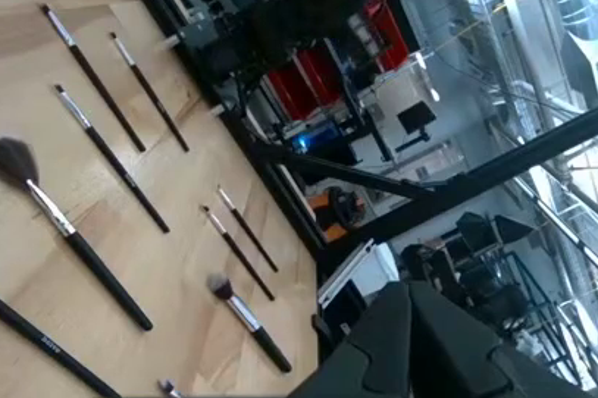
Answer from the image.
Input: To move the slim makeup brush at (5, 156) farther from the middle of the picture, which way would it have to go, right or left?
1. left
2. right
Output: 1.
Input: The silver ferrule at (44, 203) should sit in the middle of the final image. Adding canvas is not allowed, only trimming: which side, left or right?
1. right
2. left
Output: 1.
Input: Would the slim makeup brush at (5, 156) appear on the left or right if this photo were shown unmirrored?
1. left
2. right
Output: 1.
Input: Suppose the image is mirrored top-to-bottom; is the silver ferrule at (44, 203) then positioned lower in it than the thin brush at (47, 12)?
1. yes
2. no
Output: 2.
